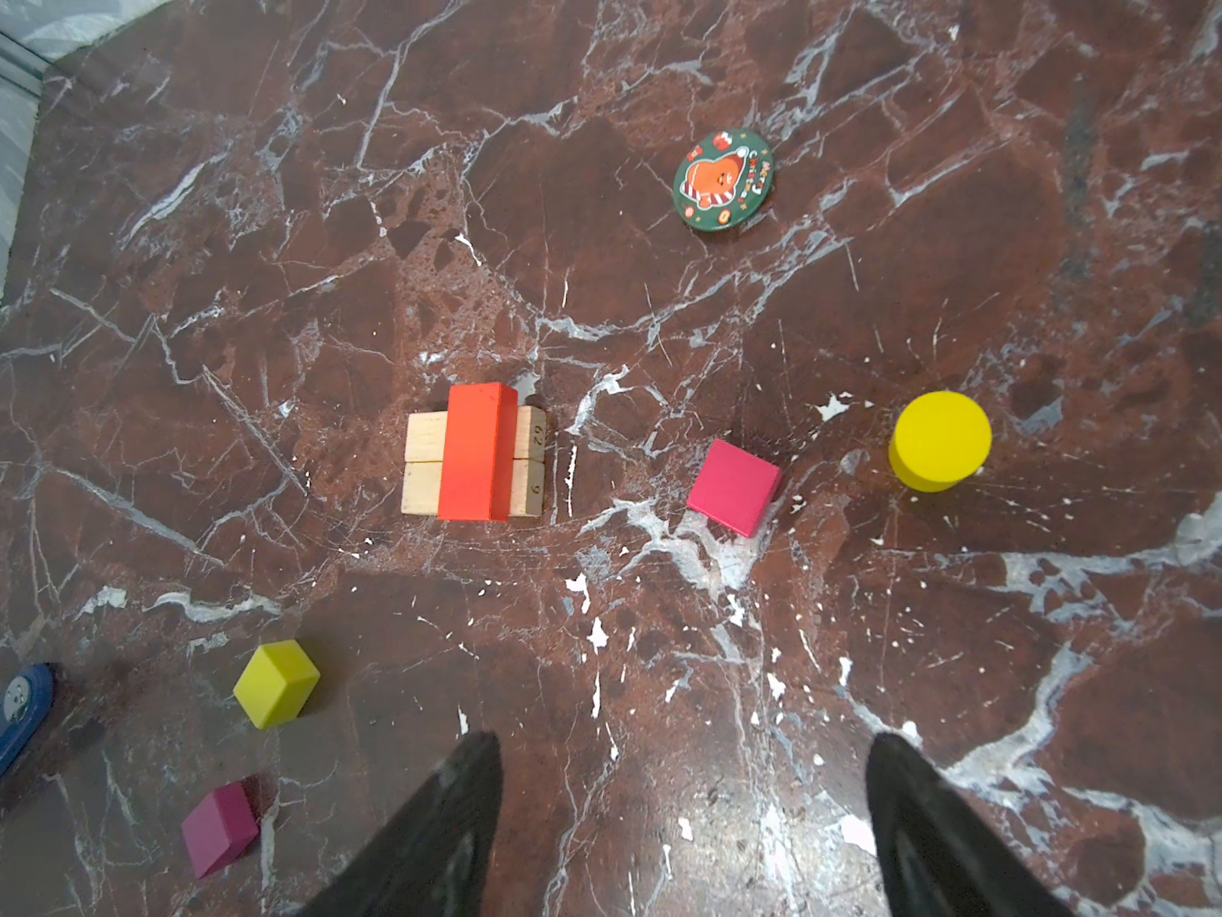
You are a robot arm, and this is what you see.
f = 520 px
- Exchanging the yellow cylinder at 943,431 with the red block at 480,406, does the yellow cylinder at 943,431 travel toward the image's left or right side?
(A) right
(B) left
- B
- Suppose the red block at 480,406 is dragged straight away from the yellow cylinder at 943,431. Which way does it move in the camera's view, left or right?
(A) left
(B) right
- A
